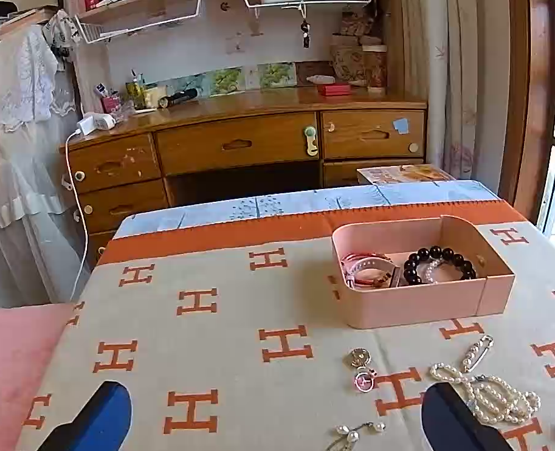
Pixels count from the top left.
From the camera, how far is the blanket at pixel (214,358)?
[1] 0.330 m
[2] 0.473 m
[1] 0.330 m
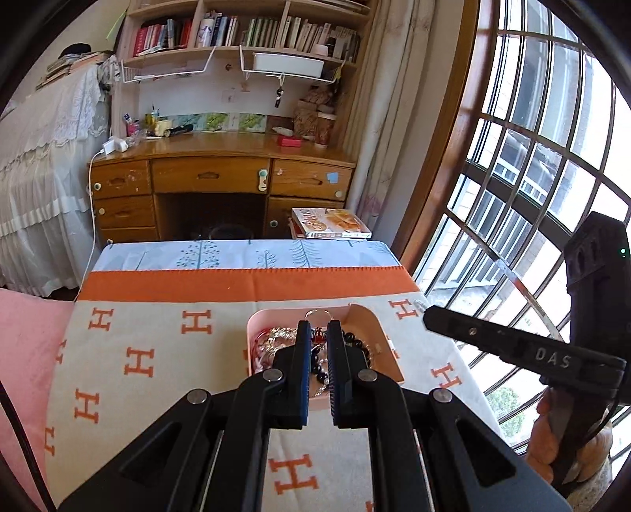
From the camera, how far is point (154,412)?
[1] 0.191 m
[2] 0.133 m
[1] 0.191 m
